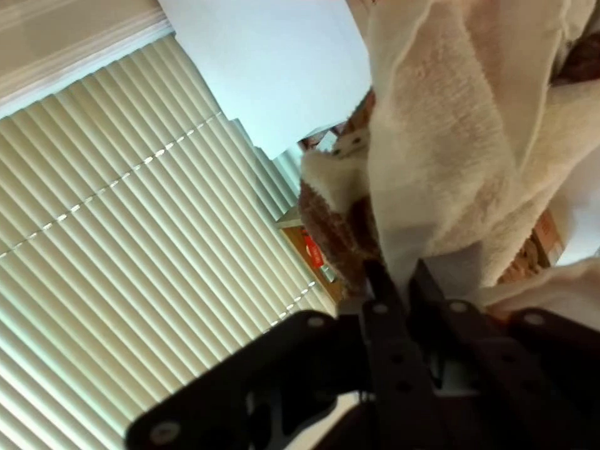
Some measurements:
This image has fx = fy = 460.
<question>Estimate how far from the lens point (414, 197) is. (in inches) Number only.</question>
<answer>5.5</answer>
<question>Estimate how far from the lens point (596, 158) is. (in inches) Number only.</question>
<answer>19.4</answer>
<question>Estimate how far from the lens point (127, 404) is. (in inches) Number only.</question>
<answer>24.3</answer>
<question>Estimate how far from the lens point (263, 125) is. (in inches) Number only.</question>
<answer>25.6</answer>
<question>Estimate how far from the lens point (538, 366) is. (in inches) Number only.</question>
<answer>3.7</answer>
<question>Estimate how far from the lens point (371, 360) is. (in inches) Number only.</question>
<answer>3.8</answer>
